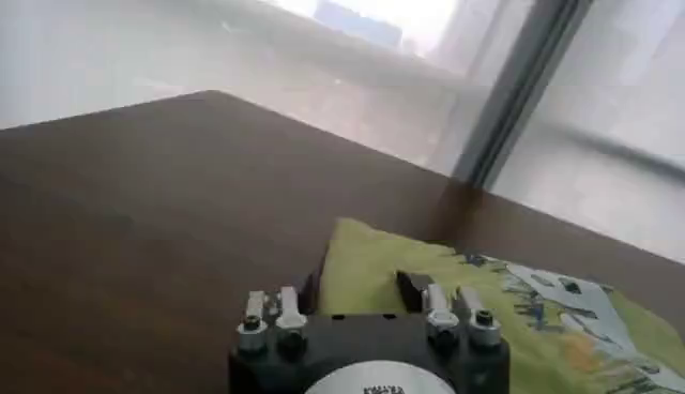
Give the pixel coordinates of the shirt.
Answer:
[519, 333]

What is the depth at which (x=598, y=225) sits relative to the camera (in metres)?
0.68
